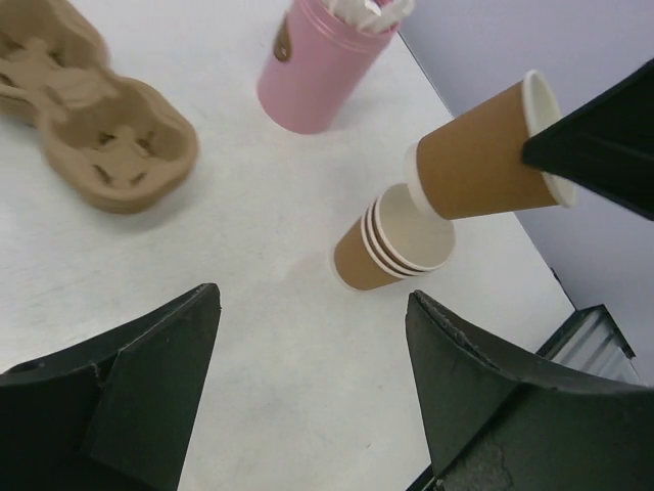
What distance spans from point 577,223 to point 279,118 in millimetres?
482

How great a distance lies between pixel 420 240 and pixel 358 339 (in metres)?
0.13

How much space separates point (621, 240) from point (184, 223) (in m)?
0.60

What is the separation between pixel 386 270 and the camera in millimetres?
361

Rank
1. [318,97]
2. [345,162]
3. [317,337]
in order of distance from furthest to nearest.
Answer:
[345,162], [318,97], [317,337]

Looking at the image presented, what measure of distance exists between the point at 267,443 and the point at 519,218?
1.818ft

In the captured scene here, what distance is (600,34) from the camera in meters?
0.52

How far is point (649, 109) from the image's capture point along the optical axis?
159mm

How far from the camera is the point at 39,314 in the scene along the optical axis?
309mm

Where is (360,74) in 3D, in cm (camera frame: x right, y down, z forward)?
(3.8, -18.8, 42.9)

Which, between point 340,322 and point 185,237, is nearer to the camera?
point 185,237

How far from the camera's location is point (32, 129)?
355 mm

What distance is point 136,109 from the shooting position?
0.35 meters

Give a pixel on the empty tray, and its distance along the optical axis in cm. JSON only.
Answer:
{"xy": [97, 134], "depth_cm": 34.3}

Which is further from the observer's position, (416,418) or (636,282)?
(636,282)

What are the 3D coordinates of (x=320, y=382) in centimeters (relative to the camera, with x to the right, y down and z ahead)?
(-0.4, 12.8, 39.1)

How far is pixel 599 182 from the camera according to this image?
18.3cm

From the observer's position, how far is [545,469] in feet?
0.19
